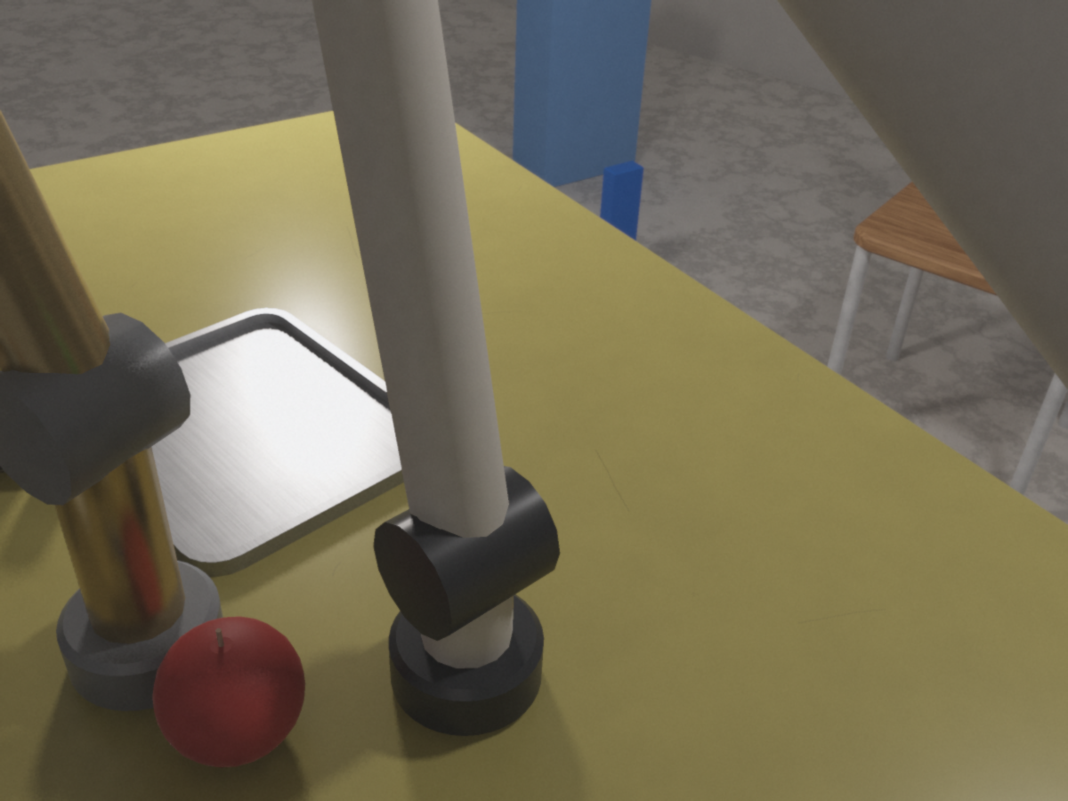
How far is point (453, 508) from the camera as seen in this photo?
0.471 m

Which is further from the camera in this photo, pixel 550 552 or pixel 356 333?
pixel 356 333

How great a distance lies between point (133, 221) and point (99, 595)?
0.548 metres

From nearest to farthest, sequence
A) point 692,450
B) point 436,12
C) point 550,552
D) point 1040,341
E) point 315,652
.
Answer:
point 1040,341 < point 436,12 < point 550,552 < point 315,652 < point 692,450

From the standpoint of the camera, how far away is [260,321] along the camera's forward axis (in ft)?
2.723

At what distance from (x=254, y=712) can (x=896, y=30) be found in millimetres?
433

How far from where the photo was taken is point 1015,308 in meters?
0.133

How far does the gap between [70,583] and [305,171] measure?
1.874 ft

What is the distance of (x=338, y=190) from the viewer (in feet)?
3.398

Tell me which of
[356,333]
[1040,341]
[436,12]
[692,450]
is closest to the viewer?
[1040,341]

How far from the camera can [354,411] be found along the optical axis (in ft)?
2.437

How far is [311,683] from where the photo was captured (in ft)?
1.824

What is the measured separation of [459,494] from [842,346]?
1659 millimetres

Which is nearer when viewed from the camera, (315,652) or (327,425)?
(315,652)

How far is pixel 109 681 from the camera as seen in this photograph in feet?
1.706

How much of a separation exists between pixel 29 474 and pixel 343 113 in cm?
21.0

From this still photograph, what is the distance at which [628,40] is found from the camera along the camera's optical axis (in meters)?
2.923

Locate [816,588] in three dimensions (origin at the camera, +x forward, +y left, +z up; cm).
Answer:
(62.6, -16.7, -11.1)

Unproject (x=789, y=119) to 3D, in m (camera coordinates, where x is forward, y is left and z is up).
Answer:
(3.548, -0.857, 0.940)

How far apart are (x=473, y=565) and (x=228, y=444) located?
11.65 inches

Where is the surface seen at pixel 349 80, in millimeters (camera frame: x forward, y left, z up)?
(391, 68, 118)

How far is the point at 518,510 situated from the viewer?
494mm
